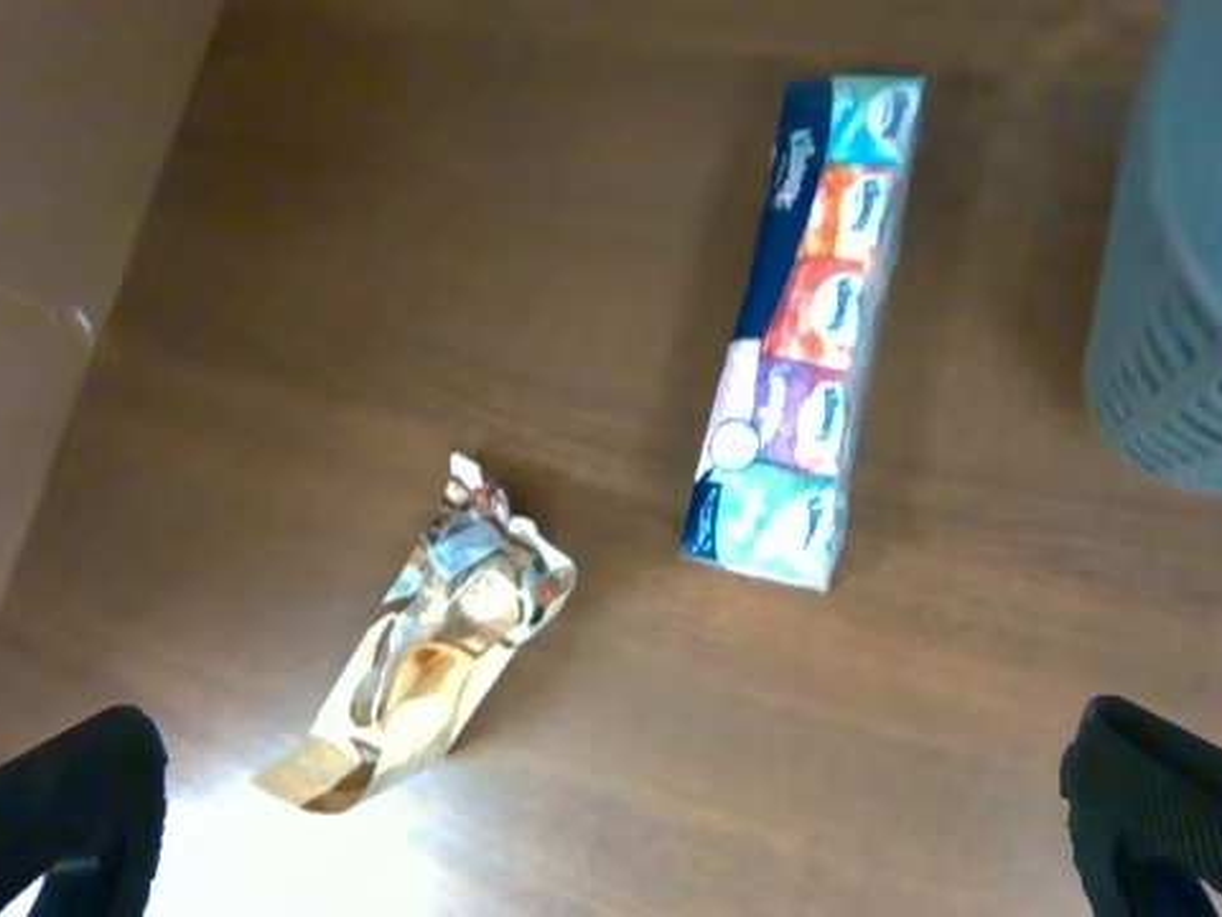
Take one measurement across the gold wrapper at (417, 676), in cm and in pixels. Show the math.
Real size: about 17.8 cm
Edges: (335, 811), (515, 518)
Apparent size = sqrt((515 - 335)^2 + (811 - 518)^2) = 344 px
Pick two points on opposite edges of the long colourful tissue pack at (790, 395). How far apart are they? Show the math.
Real size: about 26.6 cm
Edges: (755, 574), (855, 77)
Apparent size = sqrt((855 - 755)^2 + (574 - 77)^2) = 507 px
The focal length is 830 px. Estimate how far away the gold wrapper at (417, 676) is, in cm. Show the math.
Depth = focal length * real size / apparent size = 830 * 17.8 / 344 = 42.9 cm
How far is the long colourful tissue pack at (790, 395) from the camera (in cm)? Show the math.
Depth = focal length * real size / apparent size = 830 * 26.6 / 507 = 43.5 cm
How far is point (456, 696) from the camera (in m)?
0.454
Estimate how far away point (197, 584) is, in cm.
54.3
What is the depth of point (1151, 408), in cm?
30.5
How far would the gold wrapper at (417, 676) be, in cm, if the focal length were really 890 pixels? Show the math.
Depth = focal length * real size / apparent size = 890 * 17.8 / 344 = 46.1 cm
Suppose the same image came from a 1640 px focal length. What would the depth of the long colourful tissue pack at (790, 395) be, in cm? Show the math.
Depth = focal length * real size / apparent size = 1640 * 26.6 / 507 = 86.0 cm
